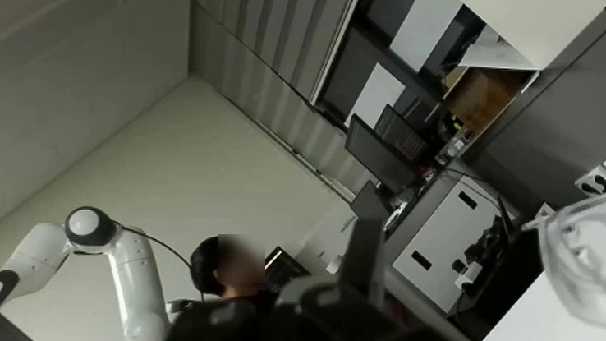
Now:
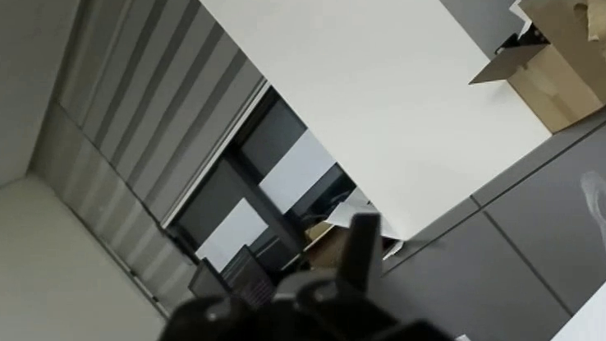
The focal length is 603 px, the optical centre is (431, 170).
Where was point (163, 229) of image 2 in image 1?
[312, 106]
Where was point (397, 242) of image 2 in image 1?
[533, 73]
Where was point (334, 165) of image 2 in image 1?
[461, 8]
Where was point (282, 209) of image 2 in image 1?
[415, 68]
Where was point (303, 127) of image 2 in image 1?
out of view
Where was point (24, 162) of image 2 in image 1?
[183, 65]
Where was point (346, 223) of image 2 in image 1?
[479, 64]
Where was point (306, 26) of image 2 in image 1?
out of view
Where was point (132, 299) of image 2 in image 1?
[299, 174]
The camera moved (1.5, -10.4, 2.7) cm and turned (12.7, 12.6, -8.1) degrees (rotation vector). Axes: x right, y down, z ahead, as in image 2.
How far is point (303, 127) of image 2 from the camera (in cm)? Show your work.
Same point in image 1: out of view, so can't triangulate
Depth by eye ≈ 321.6 cm
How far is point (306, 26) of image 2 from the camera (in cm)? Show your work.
Same point in image 1: out of view, so can't triangulate
Depth by eye ≈ 205.2 cm
